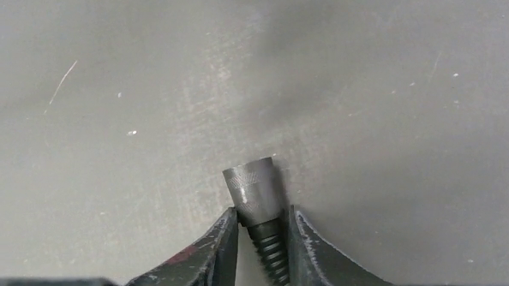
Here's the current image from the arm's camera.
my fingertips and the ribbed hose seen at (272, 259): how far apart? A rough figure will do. I estimate 2 centimeters.
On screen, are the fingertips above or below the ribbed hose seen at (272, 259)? In the photo, the fingertips are above the ribbed hose seen at (272, 259).
